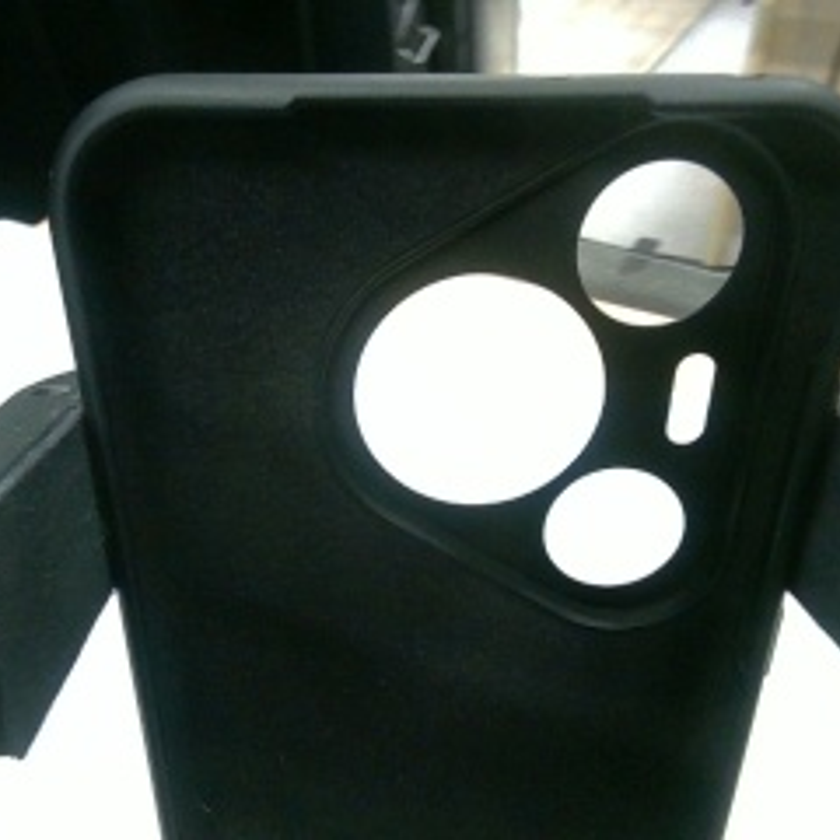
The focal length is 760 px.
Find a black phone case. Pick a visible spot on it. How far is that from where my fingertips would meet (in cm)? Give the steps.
Where the fingertips would meet: at (444, 464), depth ~ 11.2 cm
Black phone case: at (404, 691), depth ~ 9.5 cm
Forward = object depth - fingertip depth = 9.5 - 11.2 = -1.7 cm
Right of the fingertips ~ -0.6 cm
Down from the fingertips ~ 2.8 cm
Straight-line distance = sqrt(forward**2 + right**2 + down**2) = sqrt((-1.7)**2 + (-0.6)**2 + 2.8**2) = 3.3 cm
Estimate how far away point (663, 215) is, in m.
1.710
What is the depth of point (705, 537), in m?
0.089
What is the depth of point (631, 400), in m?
0.084
